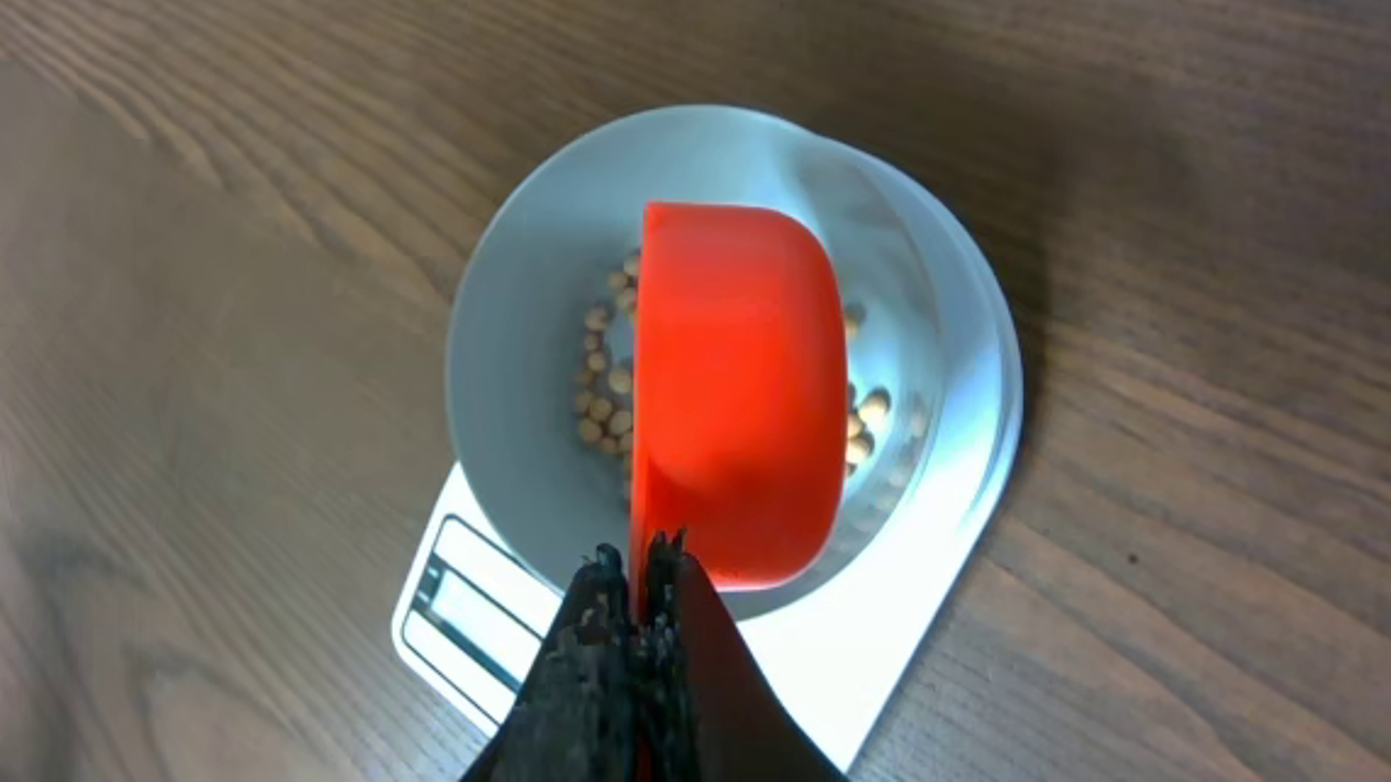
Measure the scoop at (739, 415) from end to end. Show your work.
True size ≈ 5.7 cm
Endpoints: (734, 588), (746, 208)
Apparent size = sqrt((746 - 734)^2 + (588 - 208)^2) = 380 px
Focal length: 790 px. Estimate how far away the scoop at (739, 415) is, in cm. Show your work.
Depth = focal length * true size / apparent size = 790 * 5.7 / 380 = 11.8 cm
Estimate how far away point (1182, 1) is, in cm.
21.7
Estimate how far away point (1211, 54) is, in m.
0.21
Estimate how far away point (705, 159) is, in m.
0.20
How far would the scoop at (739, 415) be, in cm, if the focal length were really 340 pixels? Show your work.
Depth = focal length * true size / apparent size = 340 * 5.7 / 380 = 5.1 cm
